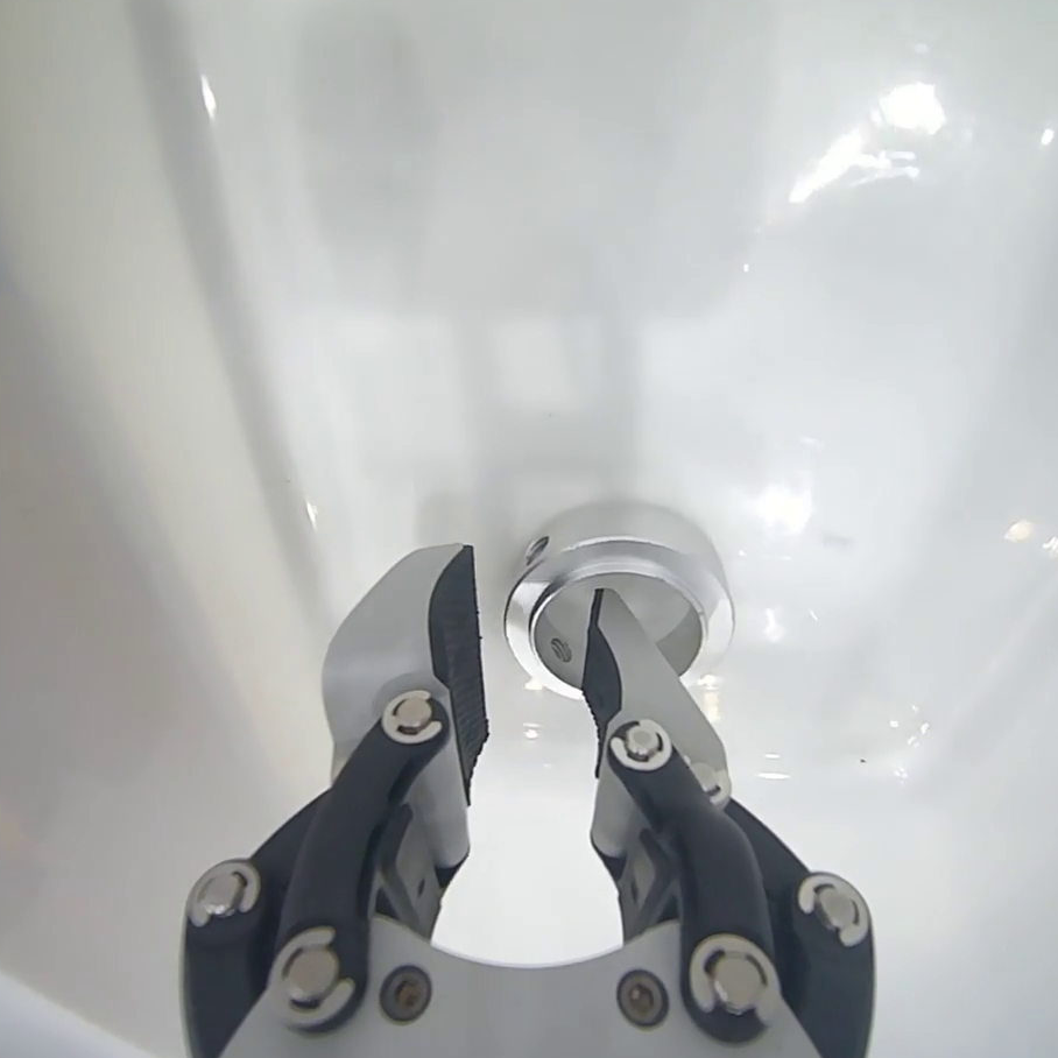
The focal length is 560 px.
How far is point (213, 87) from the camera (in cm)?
7.7
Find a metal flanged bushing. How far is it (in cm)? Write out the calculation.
Pixel: (648, 554)
Edges: (506, 612), (724, 579)
Size in pixels = √((724 - 506)² + (612 - 579)²) = 220 px
Physical size ≈ 4.7 cm
Depth = focal length · physical size / size in pixels = 560 · 4.7 / 220 = 12.0 cm
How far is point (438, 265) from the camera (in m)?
0.091
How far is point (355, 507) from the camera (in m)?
0.122
